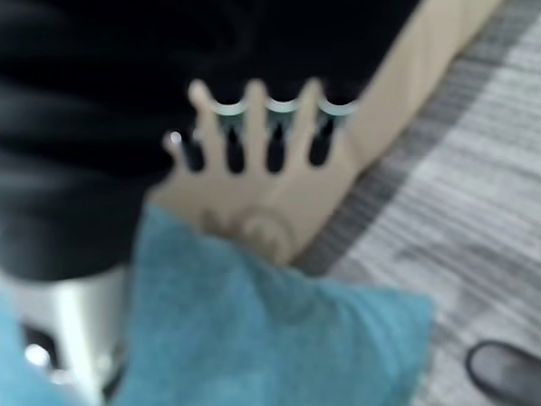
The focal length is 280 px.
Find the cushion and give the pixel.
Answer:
(257, 346)

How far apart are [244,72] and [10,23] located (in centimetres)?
4.6

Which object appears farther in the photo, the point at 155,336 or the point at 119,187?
the point at 155,336

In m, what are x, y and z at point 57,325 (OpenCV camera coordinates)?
(-0.055, 0.032, 0.072)

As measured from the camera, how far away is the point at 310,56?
0.239 ft

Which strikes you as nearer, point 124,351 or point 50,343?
point 50,343

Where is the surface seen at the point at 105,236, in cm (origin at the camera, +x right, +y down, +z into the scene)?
(-3.9, 0.8, 6.6)

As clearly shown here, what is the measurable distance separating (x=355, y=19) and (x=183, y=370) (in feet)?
0.530

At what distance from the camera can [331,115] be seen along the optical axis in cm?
11.4

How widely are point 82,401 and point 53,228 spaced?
79mm

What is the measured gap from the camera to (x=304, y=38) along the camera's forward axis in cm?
6.9

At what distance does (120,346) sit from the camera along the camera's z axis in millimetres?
95

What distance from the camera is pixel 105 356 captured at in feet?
0.290

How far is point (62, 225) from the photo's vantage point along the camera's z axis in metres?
0.060

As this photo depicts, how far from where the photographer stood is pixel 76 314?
71mm

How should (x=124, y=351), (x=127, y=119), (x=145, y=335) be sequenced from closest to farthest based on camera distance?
1. (x=127, y=119)
2. (x=124, y=351)
3. (x=145, y=335)

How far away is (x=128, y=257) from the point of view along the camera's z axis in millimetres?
75

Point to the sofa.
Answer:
(411, 72)

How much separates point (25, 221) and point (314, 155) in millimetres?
119
